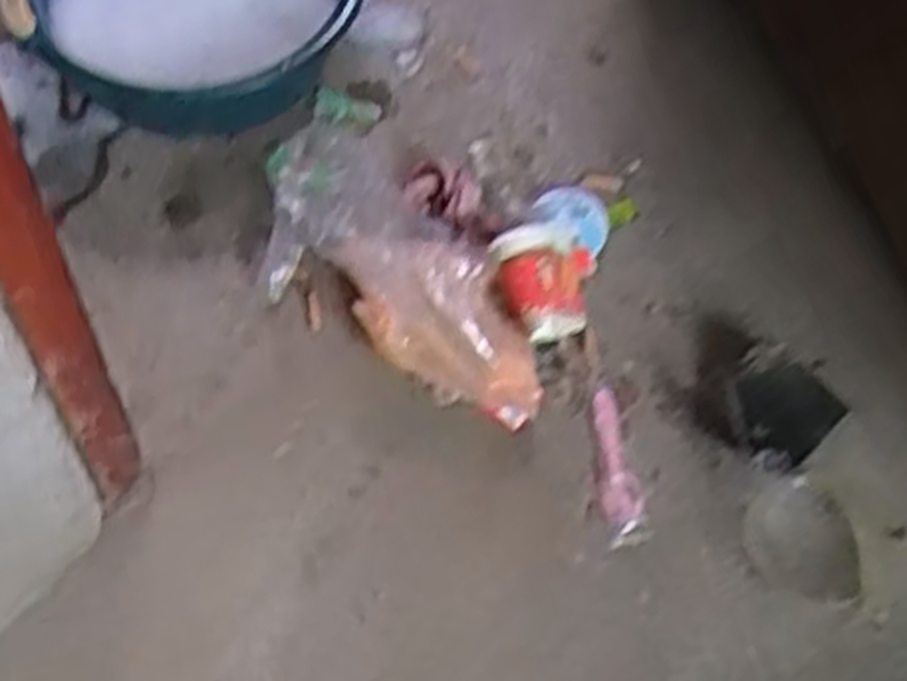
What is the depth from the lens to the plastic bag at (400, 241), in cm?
94.7
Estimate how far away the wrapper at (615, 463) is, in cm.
91.8
